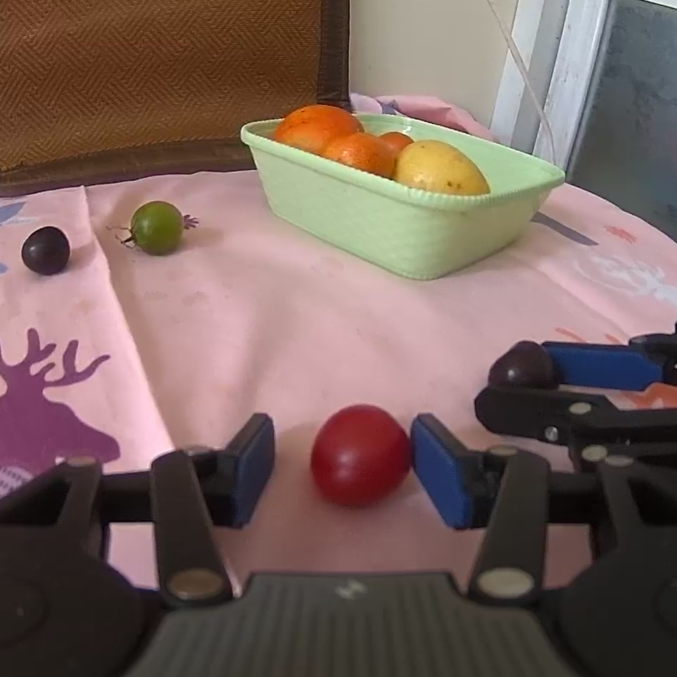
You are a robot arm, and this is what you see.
In the robot's view, is the red fruit at [360, 454] narrower than 41mm?
yes
As the camera sees it, how much left or right, up or down, and forward or back does the green fruit at [157, 227] need to travel to get to the red fruit at [360, 454]? No need to be exact.
103mm right / 80mm down / 122mm back
Is the green basket at [407, 238] positioned on the right or on the left of the green fruit at [157, 227], as seen in the image?
right
Tell me whether the red fruit at [360, 454] needs to go down or up in the image to reach the green basket at [407, 238].
up
Measured from the camera, is the green basket at [407, 238] farther or closer than the red fruit at [360, 454]?
farther
